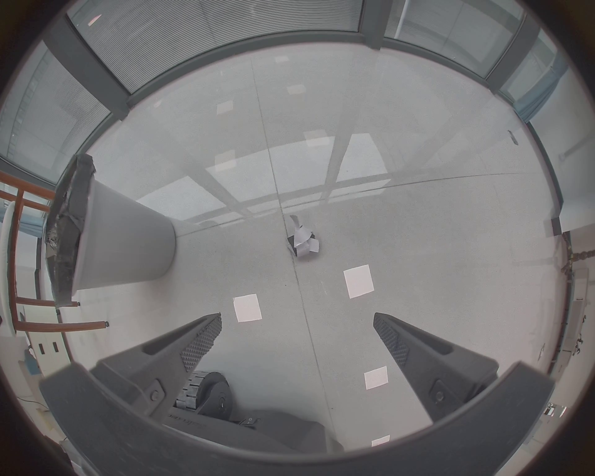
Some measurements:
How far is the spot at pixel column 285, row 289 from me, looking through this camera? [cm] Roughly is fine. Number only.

32

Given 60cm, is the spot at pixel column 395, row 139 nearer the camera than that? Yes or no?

yes

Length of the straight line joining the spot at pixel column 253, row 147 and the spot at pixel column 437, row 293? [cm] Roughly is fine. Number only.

60

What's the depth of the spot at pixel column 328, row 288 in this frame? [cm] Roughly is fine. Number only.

32

